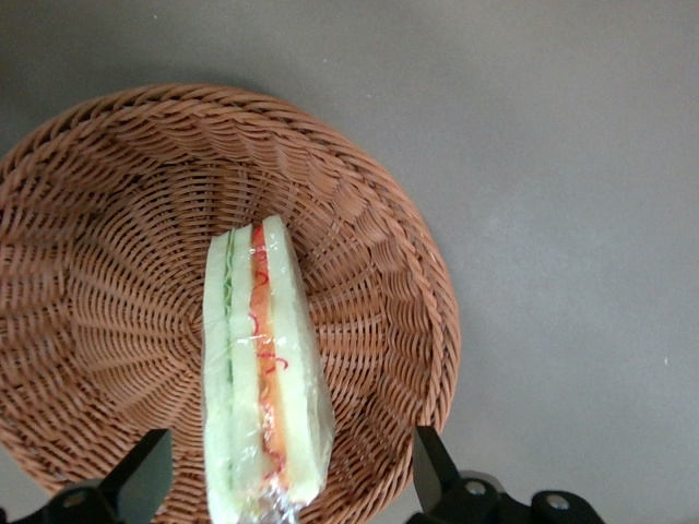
How far away from the viewer does the sandwich @ 264,377 sit, in cm? 19.4
From the camera, how far is the spot at 95,326, in cm? 27.9
which one closer to camera, the spot at 393,155 or the spot at 216,385? spot at 216,385
Which is closer to the camera if you compare the spot at 597,144 and the spot at 605,457? spot at 597,144
